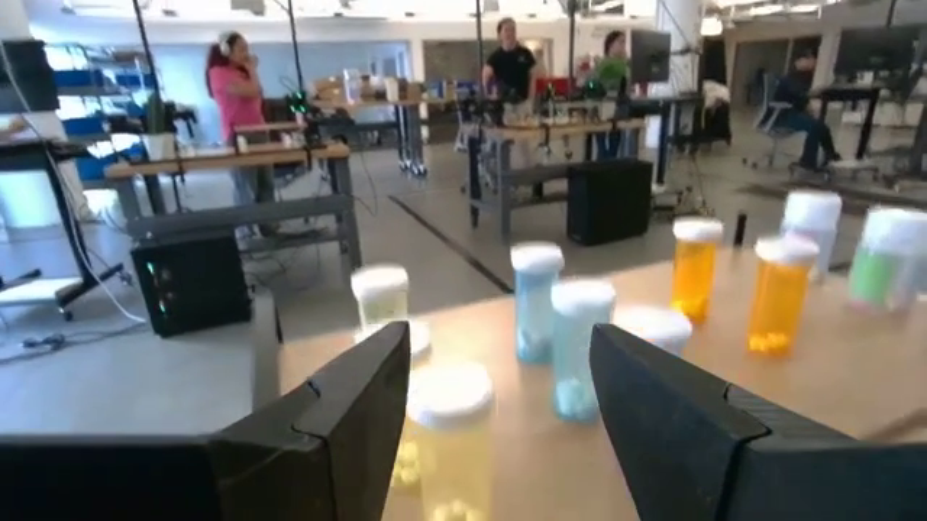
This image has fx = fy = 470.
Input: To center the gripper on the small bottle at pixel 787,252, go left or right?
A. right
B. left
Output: A
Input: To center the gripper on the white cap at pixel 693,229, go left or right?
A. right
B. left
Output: A
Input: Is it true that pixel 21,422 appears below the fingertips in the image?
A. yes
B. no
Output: A
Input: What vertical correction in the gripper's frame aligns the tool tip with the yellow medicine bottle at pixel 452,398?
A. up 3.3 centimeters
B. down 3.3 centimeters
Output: B
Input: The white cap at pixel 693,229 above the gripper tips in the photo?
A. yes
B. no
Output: A
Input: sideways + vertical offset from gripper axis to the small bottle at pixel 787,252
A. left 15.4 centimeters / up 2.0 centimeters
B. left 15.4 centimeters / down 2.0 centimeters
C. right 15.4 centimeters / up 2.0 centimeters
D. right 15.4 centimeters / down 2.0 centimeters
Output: D
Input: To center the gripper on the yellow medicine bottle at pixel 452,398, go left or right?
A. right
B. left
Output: B
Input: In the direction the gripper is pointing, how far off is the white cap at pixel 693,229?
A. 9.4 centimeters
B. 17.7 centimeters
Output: B
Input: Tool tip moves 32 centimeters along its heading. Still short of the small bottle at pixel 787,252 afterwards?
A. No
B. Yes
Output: A
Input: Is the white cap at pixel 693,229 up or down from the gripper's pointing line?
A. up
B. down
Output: B
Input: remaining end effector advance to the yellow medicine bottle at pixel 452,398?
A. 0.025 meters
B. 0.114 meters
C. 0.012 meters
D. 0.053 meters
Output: A
